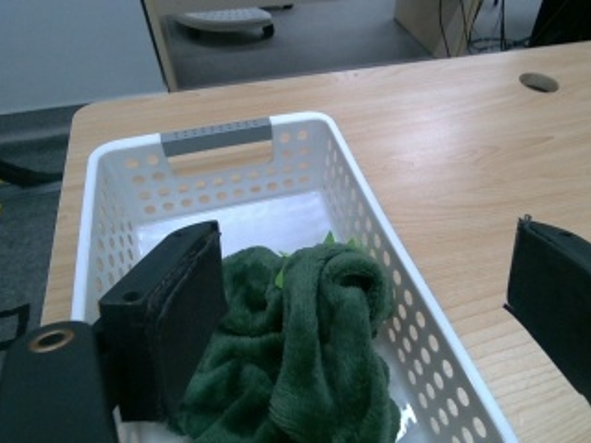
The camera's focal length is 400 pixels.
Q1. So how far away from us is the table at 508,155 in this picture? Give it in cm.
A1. Estimated at 39.0 centimetres.

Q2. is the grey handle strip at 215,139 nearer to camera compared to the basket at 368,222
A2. no

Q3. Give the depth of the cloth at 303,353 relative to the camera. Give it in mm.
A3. I'd estimate 167 millimetres.

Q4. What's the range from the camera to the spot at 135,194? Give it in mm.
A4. The depth is 312 millimetres.

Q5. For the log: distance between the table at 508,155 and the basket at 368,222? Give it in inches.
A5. Close to 9.0 inches.

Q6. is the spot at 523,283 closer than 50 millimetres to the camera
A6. no

